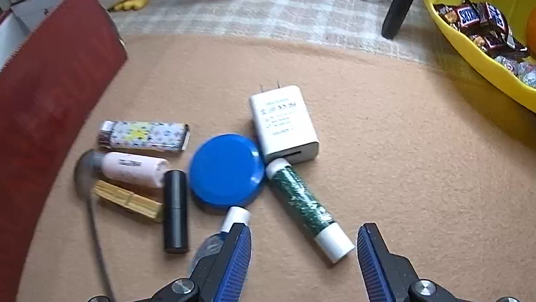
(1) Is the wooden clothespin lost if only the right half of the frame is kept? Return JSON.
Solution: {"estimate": "yes"}
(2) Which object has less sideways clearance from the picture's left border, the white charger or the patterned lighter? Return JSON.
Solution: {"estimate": "the patterned lighter"}
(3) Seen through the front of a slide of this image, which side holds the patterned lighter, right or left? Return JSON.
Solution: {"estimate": "left"}
